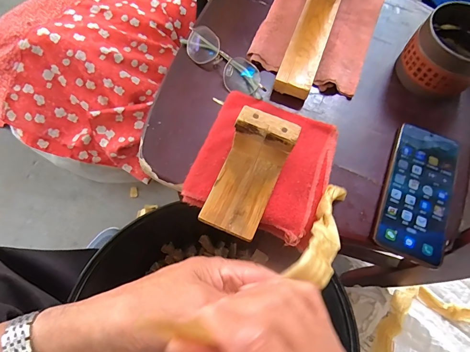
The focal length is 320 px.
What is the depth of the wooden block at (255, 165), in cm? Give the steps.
Edges: (272, 115), (223, 231)
Actual size parallel to the image plane: about 12.6 cm
Size in the image = sqrt((272 - 223)^2 + (231 - 115)^2) = 126 px
Depth = focal length * actual size / size in the image = 320 * 12.6 / 126 = 32.0 cm
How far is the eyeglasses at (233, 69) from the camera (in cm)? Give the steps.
Edges: (188, 35), (262, 97)
Actual size parallel to the image plane: about 12.5 cm
Size in the image = sqrt((262 - 188)^2 + (97 - 35)^2) = 97 px
Depth = focal length * actual size / size in the image = 320 * 12.5 / 97 = 41.2 cm
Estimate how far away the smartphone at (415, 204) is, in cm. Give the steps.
Edges: (434, 133), (405, 258)
Actual size parallel to the image plane: about 14.8 cm
Size in the image = sqrt((434 - 405)^2 + (258 - 133)^2) = 128 px
Depth = focal length * actual size / size in the image = 320 * 14.8 / 128 = 37.0 cm
